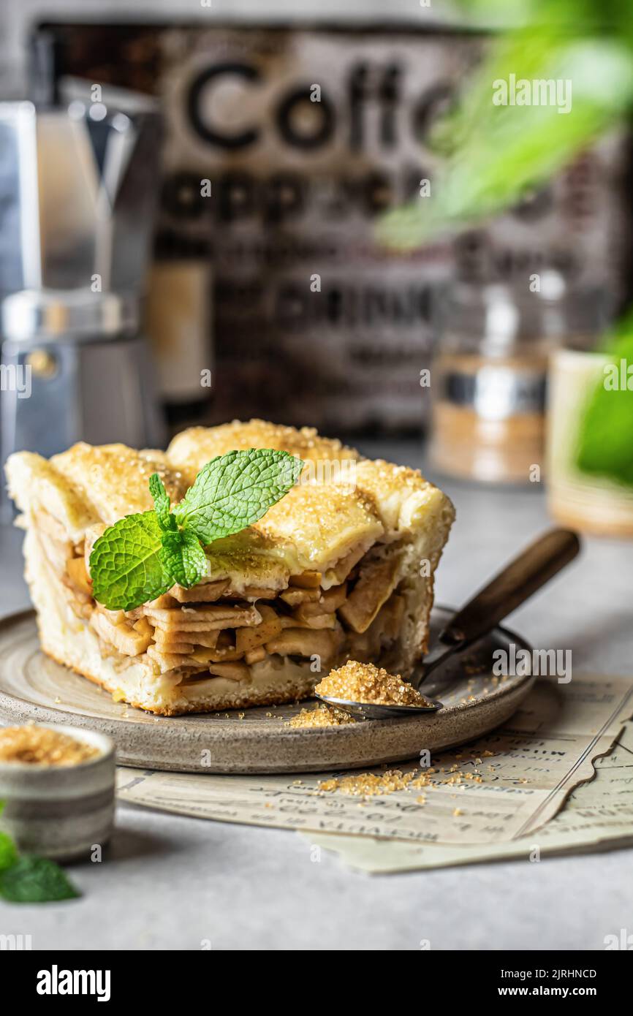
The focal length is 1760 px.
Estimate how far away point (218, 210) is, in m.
1.041
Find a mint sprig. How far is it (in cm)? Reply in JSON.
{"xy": [187, 525], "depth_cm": 53.8}
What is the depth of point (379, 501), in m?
0.593
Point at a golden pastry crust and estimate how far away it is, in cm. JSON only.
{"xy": [253, 564], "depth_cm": 54.6}
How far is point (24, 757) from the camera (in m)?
0.465
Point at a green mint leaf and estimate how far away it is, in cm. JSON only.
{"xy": [236, 491], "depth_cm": 54.0}
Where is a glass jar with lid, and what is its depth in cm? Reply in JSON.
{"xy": [501, 373], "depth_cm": 93.6}
